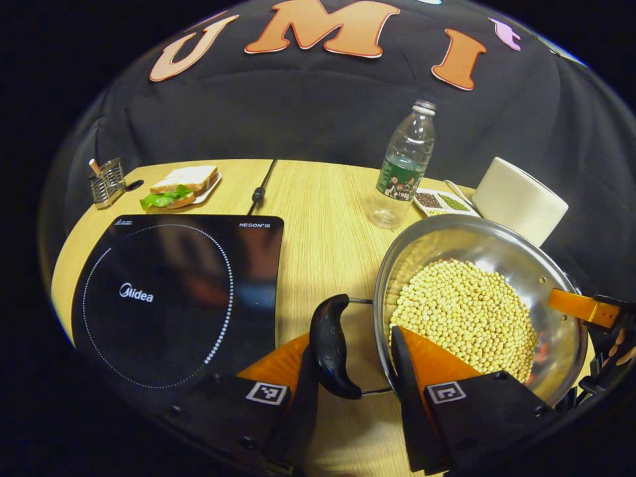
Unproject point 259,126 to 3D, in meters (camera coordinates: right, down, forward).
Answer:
(-0.168, -0.329, 0.474)

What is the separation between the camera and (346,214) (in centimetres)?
33.2

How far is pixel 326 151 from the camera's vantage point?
0.53 m

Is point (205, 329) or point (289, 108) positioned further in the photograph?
point (289, 108)

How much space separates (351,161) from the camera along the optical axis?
21.15 inches

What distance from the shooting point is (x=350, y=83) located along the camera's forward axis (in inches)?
14.88

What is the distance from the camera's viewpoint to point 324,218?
31.6 cm

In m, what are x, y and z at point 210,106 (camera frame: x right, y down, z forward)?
(-0.310, -0.392, 0.404)

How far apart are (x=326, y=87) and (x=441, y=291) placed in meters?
0.54

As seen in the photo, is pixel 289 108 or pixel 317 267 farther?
pixel 289 108

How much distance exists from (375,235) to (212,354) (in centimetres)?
26.5

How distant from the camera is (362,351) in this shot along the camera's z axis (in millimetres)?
167

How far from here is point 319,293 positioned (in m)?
0.21

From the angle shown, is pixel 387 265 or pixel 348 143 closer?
pixel 387 265

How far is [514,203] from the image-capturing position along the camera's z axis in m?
0.27

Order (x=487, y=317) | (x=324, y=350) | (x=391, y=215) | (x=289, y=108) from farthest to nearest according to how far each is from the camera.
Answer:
1. (x=289, y=108)
2. (x=391, y=215)
3. (x=487, y=317)
4. (x=324, y=350)

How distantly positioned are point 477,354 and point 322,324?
16.6 cm

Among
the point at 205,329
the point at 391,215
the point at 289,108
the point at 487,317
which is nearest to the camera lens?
the point at 205,329

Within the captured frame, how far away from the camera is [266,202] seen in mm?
339

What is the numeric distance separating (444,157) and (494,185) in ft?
0.58

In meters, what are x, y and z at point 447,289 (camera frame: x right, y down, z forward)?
(0.137, 0.064, 0.190)

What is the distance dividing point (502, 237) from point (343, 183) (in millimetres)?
318

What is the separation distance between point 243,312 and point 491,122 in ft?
2.23
